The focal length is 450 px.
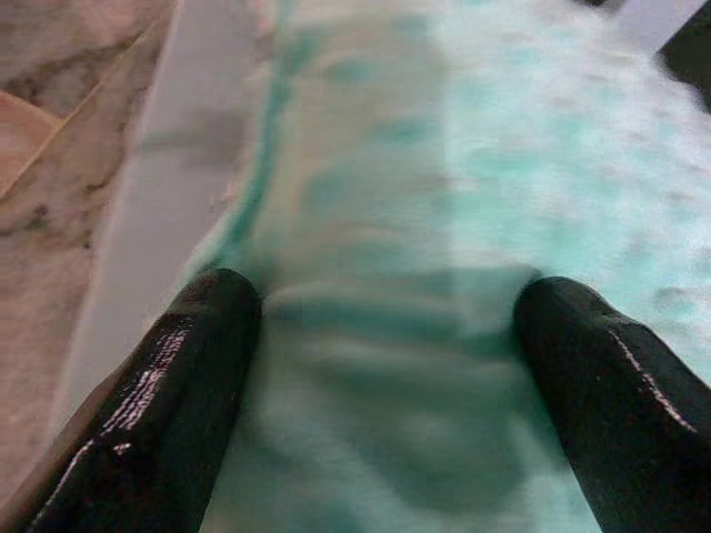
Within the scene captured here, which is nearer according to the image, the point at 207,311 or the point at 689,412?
the point at 689,412

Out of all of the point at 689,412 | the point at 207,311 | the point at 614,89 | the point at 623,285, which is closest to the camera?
the point at 689,412

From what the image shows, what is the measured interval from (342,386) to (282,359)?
0.044ft

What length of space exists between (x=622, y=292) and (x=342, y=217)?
7.1cm

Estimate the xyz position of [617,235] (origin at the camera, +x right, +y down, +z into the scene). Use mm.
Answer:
(65, -8, 114)

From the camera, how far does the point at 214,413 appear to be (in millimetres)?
75

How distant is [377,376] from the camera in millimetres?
86

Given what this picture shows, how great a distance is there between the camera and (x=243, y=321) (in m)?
0.087

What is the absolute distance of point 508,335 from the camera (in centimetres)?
9.4

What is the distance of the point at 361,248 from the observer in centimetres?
9.5

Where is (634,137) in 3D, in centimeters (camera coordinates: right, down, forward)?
(8.0, -3.8, 13.1)

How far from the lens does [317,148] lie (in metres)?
0.106

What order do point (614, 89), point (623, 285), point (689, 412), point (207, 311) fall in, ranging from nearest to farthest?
point (689, 412) → point (207, 311) → point (623, 285) → point (614, 89)

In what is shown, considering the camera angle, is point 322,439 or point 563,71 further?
point 563,71

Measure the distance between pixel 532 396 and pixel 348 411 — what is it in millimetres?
36

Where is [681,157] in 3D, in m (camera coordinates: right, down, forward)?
(0.095, -0.033, 0.133)

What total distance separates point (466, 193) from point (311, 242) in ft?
0.119

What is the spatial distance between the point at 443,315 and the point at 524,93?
0.070 m

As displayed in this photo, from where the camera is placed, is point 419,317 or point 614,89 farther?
point 614,89

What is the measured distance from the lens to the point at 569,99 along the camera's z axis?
12.7cm

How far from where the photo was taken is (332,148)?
0.344 feet

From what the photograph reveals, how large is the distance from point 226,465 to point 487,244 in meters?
0.068

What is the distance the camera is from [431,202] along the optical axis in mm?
100
